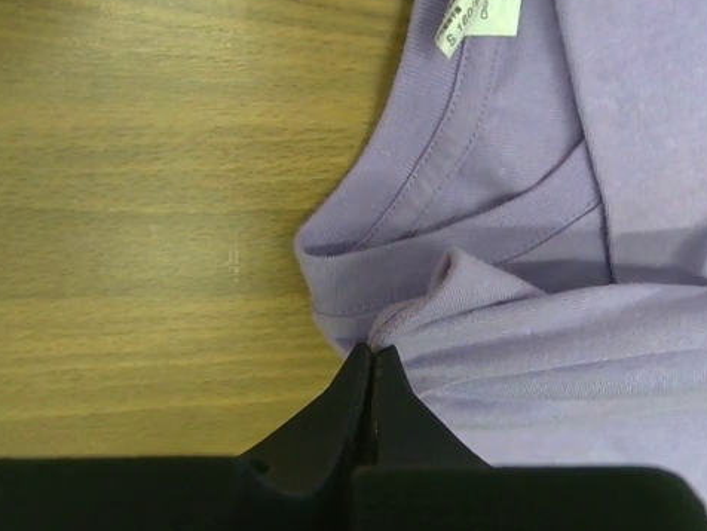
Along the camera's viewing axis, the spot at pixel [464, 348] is 16.5 cm out.
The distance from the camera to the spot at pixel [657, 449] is 21.3 cm.
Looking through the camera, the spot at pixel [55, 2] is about 14.9 cm away.
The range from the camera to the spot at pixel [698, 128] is 16.7 cm.
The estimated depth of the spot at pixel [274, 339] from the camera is 18.9 cm.
